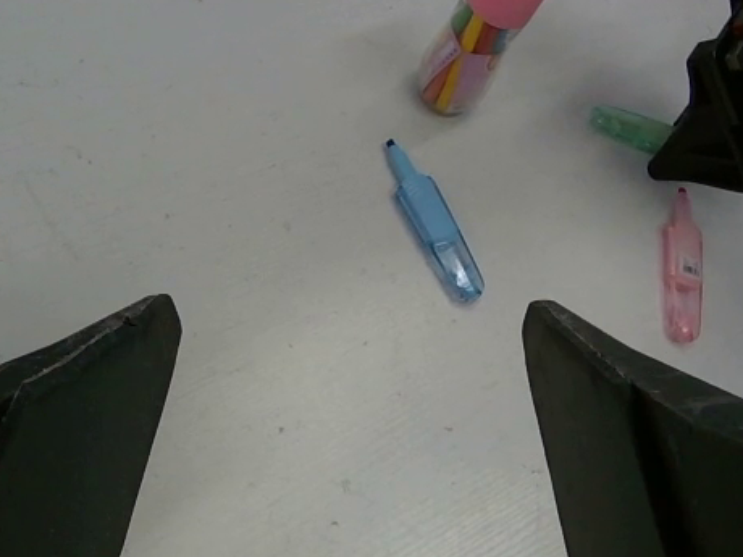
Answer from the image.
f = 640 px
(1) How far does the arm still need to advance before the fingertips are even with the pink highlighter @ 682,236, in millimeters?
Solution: About 201 mm along the axis.
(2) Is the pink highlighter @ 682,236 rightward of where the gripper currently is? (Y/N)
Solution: Y
